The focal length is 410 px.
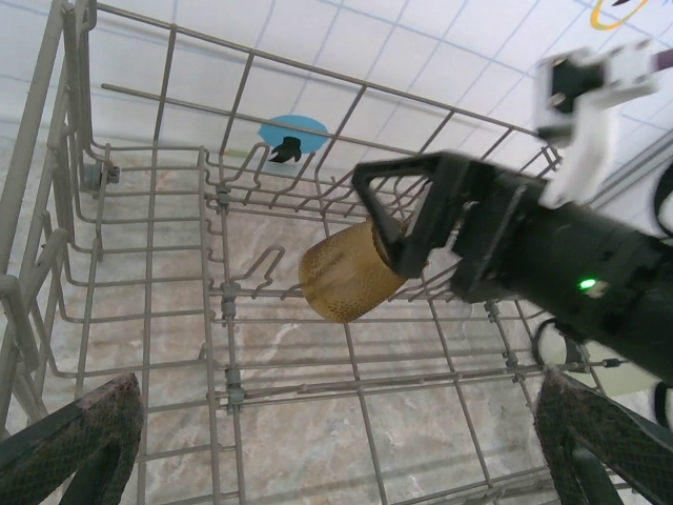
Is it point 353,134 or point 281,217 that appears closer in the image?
point 281,217

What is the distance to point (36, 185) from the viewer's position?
1.206 ft

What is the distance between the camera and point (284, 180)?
513 mm

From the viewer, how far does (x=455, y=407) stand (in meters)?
0.428

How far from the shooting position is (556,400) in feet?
0.286

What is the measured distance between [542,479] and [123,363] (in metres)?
0.409

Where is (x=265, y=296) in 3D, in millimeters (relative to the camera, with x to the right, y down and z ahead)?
(-68, 41, 406)

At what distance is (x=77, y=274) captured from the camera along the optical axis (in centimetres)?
34.0

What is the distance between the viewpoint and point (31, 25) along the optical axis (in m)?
0.348

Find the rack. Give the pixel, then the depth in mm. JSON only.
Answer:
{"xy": [148, 317], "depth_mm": 322}

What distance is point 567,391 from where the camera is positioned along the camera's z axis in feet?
0.273

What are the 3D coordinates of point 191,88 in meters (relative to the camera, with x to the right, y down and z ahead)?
(-0.151, -0.174, 0.432)

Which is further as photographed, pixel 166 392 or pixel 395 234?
pixel 166 392

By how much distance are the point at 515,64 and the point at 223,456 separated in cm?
53.0

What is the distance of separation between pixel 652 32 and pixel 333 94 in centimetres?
40.5

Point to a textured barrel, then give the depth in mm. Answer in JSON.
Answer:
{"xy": [347, 274], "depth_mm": 309}

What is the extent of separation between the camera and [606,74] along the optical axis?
0.182m

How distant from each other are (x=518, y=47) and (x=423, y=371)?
391mm
